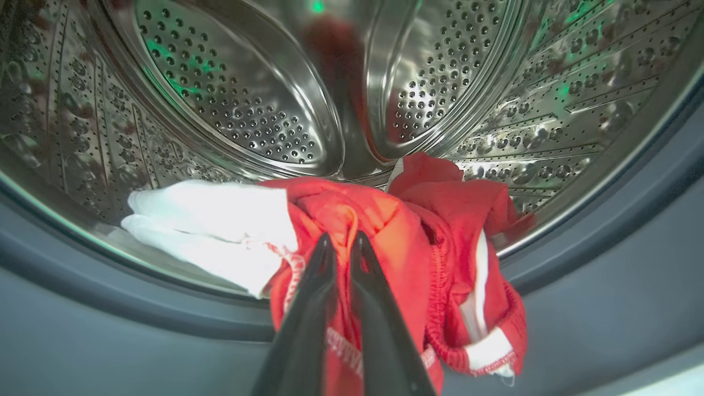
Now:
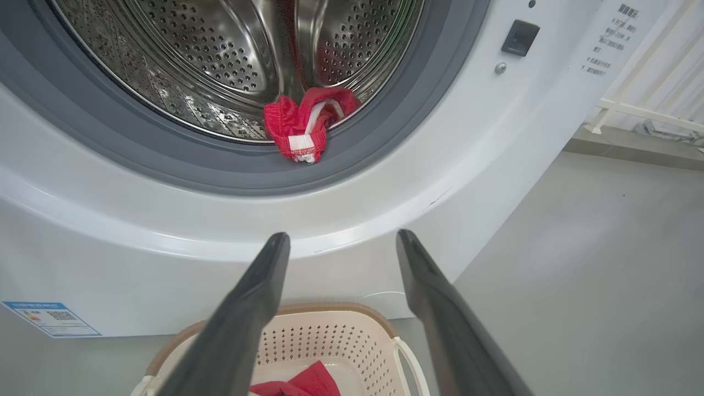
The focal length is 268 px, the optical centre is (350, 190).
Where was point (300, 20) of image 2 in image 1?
[370, 73]
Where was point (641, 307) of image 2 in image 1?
out of view
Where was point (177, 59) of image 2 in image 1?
[216, 136]
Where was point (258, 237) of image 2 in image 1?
out of view
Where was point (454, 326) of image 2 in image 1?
on the gripper
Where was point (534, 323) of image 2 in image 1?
out of view
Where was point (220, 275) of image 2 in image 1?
out of view
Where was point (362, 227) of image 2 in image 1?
out of view
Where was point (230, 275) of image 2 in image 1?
out of view
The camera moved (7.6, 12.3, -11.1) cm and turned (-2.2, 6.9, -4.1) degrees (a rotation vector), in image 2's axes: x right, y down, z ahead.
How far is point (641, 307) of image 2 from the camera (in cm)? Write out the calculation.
In image 1: out of view, so can't triangulate
Depth ≈ 61.0 cm
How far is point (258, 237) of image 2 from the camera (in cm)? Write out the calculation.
In image 1: out of view, so can't triangulate
Depth ≈ 28.5 cm
